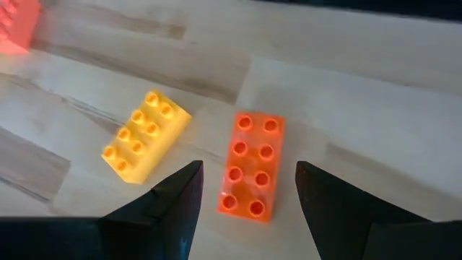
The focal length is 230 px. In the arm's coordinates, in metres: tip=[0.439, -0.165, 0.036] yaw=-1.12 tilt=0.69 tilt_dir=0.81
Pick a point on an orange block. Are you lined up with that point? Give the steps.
Orange block: at (252, 165)
Where the gripper would land if it went straight down: (263, 178)
Offset right in the picture ≈ -0.006 m
Offset up in the picture ≈ 0.008 m
Picture right, in the arm's axes = (cos(yaw), sin(yaw)) = (cos(-1.12), sin(-1.12)) = (0.436, -0.900)
Picture up, in the arm's axes = (-sin(yaw), cos(yaw)) = (0.900, 0.436)
Move = offset right × picture right + offset up × picture up = -0.006 × (0.436, -0.900) + 0.008 × (0.900, 0.436) = (0.005, 0.009) m
Target = tip + move = (0.439, -0.165) + (0.005, 0.009) = (0.444, -0.156) m
Length of the move = √(0.005² + 0.009²) = 0.010 m
Lined up (within 0.02 m)? 0.010 < 0.02, so yes
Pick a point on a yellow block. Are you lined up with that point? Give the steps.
Yellow block: at (145, 136)
Where the gripper would land if it went straight down: (263, 178)
Offset right in the picture ≈ -0.081 m
Offset up in the picture ≈ 0.032 m
Picture right, in the arm's axes = (cos(yaw), sin(yaw)) = (cos(-1.12), sin(-1.12)) = (0.436, -0.900)
Picture up, in the arm's axes = (-sin(yaw), cos(yaw)) = (0.900, 0.436)
Move = offset right × picture right + offset up × picture up = -0.081 × (0.436, -0.900) + 0.032 × (0.900, 0.436) = (-0.007, 0.087) m
Target = tip + move = (0.439, -0.165) + (-0.007, 0.087) = (0.432, -0.078) m
Length of the move = √((-0.007)² + 0.087²) = 0.087 m
Lined up (within 0.02 m)? 0.087 ≥ 0.02, so no
